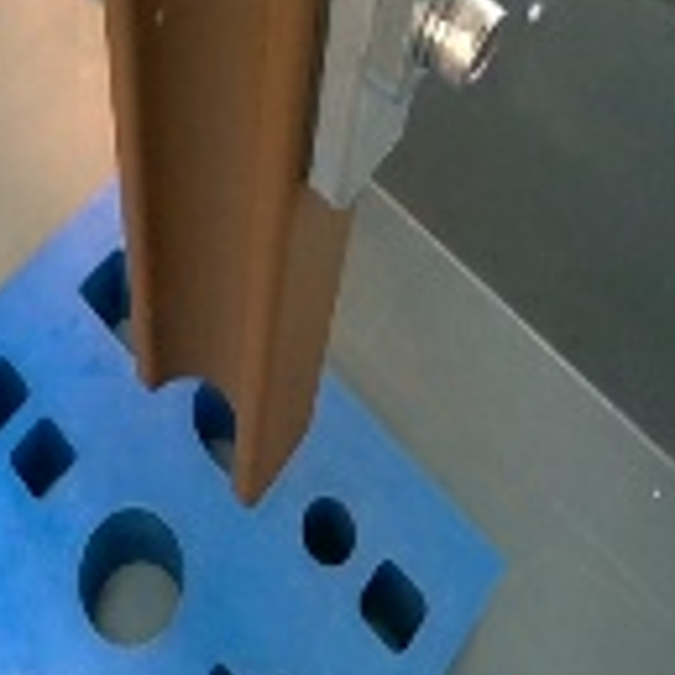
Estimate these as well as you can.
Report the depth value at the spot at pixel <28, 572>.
around 32 cm

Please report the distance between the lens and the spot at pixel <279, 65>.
around 12 cm

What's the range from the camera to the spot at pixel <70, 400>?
around 35 cm

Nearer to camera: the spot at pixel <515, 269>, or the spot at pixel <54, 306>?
the spot at pixel <54, 306>

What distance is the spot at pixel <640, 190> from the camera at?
around 38 cm

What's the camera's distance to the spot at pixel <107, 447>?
around 34 cm

